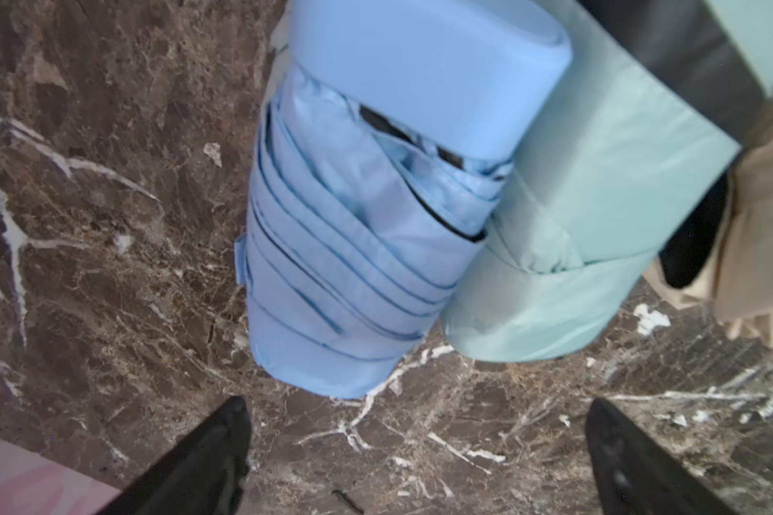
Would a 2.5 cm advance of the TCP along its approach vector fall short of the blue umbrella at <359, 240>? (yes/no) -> No.
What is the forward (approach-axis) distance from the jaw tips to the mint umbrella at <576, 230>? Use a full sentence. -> The mint umbrella at <576, 230> lies ahead of the gripper tips, along the gripper axis, by 1.8 cm.
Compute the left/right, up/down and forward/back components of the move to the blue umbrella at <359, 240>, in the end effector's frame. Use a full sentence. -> The hand-frame displacement from the fingertips to the blue umbrella at <359, 240> is 1.4 cm to the left, 4.4 cm up and 1.3 cm forward.
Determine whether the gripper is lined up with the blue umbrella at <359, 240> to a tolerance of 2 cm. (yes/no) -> No.
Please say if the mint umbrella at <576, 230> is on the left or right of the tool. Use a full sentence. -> Measured against the claw, the mint umbrella at <576, 230> lies right.
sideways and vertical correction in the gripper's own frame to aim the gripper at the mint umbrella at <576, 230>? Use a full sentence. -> To line the gripper up with the mint umbrella at <576, 230> in its own frame, it should move 4.2 cm to the right and 4.4 cm up.
